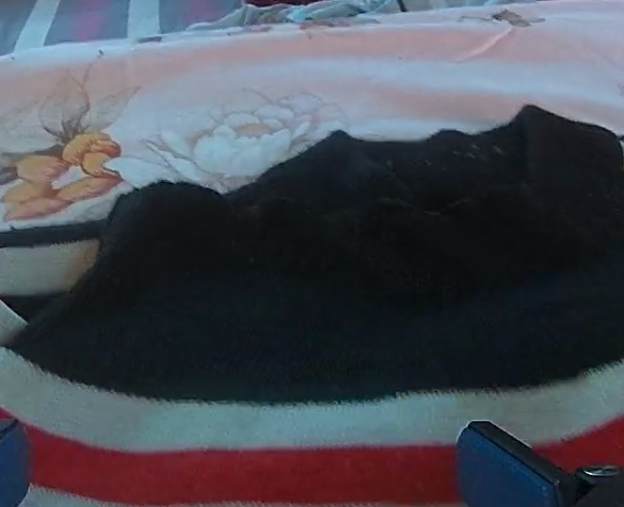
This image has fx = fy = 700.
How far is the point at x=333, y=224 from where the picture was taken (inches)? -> 9.9
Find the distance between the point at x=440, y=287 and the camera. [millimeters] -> 225
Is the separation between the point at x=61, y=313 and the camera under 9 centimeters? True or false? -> False.
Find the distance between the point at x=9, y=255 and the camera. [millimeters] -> 233
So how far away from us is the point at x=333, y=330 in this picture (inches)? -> 8.1
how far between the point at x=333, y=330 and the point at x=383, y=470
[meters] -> 0.054
